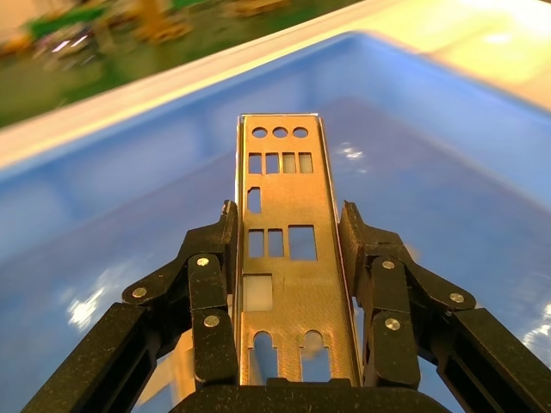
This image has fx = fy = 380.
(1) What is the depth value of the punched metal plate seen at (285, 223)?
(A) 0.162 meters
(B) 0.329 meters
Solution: A
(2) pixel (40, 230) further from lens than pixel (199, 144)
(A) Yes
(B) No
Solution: B
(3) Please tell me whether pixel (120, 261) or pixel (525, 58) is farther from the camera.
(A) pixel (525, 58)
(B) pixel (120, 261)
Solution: A
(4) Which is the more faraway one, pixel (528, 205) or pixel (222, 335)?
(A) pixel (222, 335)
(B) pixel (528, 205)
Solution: B
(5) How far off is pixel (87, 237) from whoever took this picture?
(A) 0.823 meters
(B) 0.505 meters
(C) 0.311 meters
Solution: C
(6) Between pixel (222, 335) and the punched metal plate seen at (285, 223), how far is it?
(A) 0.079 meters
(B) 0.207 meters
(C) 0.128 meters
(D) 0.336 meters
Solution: A
